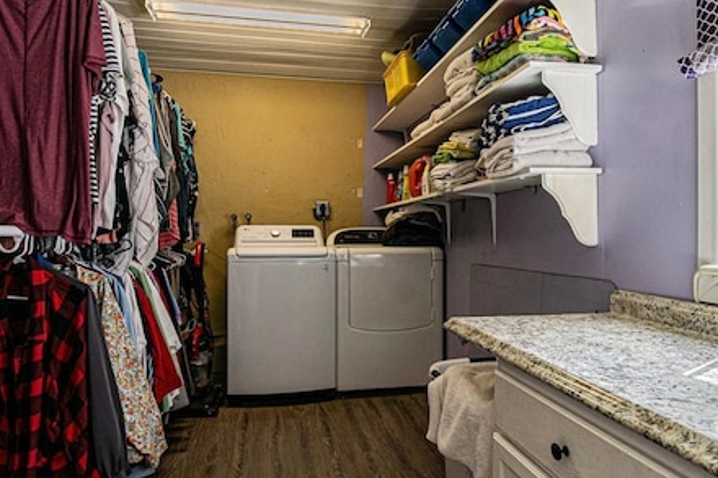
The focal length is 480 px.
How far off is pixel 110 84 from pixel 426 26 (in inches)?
76.5

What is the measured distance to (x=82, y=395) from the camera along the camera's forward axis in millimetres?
1454

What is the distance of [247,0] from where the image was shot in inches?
102

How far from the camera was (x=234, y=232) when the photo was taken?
3.71m

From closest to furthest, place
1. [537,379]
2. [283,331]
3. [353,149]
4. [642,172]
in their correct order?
[537,379] → [642,172] → [283,331] → [353,149]

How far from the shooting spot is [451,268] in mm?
3186

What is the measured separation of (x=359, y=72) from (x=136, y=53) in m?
2.05

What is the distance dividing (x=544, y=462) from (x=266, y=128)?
3286 millimetres

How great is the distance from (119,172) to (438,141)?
5.67ft

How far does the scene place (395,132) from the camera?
3.95 meters

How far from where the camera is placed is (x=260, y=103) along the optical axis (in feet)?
12.3

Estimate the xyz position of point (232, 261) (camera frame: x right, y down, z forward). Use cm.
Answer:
(-79, 15, 303)

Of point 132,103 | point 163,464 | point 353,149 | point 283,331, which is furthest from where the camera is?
point 353,149

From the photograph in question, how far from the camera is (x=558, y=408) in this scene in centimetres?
89

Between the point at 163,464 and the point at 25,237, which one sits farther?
the point at 163,464

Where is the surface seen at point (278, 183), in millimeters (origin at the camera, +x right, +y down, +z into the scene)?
(-628, -426, 3786)

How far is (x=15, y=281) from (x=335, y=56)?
2.44 m

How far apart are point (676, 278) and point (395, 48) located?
2.43m

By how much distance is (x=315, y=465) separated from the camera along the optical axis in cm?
219

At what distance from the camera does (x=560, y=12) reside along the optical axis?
1.58 meters

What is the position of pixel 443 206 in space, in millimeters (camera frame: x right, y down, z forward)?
(563, -214, 3261)

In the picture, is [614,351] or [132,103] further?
[132,103]

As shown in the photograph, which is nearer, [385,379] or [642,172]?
[642,172]
